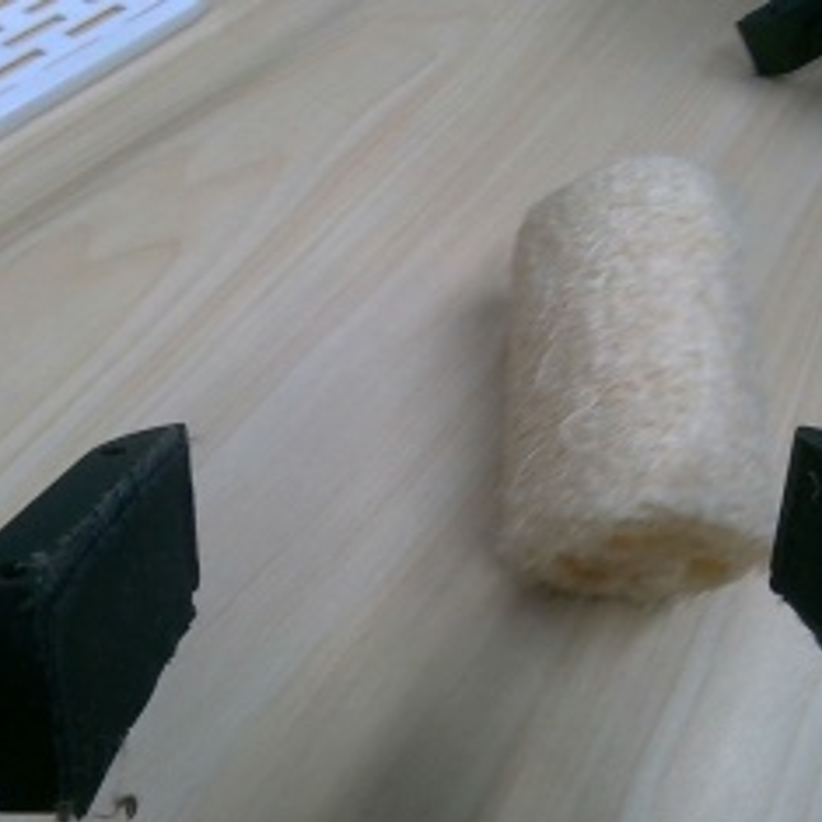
I'm about to grab the pale loofah roll. How wide is it (cm)? A rough figure will do.
=> From the image, the width of the pale loofah roll is estimated at 4 centimetres.
Longest side of the pale loofah roll — how long (cm)? A rough figure will do.
=> Along its longest axis, the pale loofah roll measures 9 centimetres.
